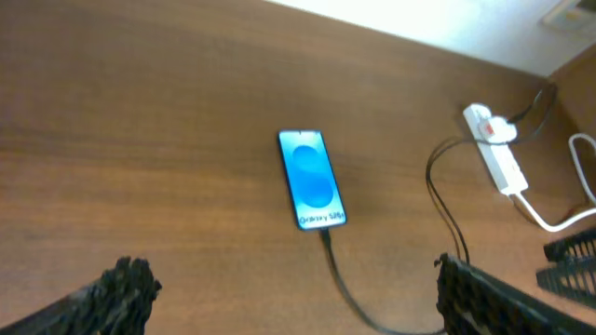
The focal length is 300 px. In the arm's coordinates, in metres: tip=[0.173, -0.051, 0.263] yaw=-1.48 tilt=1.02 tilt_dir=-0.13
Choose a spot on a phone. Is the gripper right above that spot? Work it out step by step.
Phone: at (319, 212)
Spot straight below the gripper: (209, 321)
Gap right in the image ≈ 0.129 m
Gap up in the image ≈ 0.140 m
Image right, in the arm's axes = (cos(yaw), sin(yaw)) = (cos(-1.48), sin(-1.48)) = (0.091, -0.996)
Image up, in the arm's axes = (-sin(yaw), cos(yaw)) = (0.996, 0.091)
Move = gap right × image right + gap up × image up = 0.129 × (0.091, -0.996) + 0.140 × (0.996, 0.091) = (0.151, -0.116) m
New position = tip + move = (0.173, -0.051) + (0.151, -0.116) = (0.324, -0.167) m
Distance to move = √(0.151² + (-0.116)²) = 0.190 m
Lined up (within 0.02 m)? 0.190 ≥ 0.02, so no
